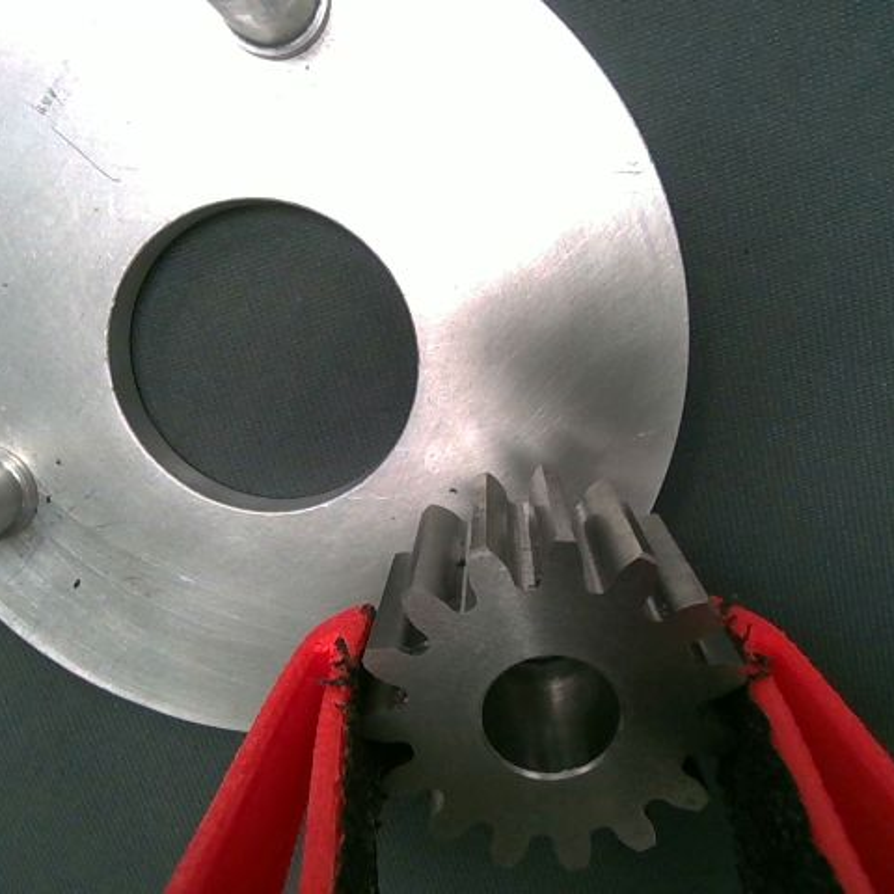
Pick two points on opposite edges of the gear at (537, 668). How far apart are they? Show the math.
Physical span ≈ 3.8 cm
Edges: (377, 620), (712, 721)
Span in the image = √((712 − 377)² + (721 − 620)²) = 350 px
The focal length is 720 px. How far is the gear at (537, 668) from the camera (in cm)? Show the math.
Distance = focal length × physical span ÷ span in the image = 720 × 3.8 ÷ 350 = 7.8 cm
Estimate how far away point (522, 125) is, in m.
0.107
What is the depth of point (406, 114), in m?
0.107
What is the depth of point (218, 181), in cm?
11.0
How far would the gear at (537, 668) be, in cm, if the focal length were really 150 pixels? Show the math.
Distance = focal length × physical span ÷ span in the image = 150 × 3.8 ÷ 350 = 1.6 cm
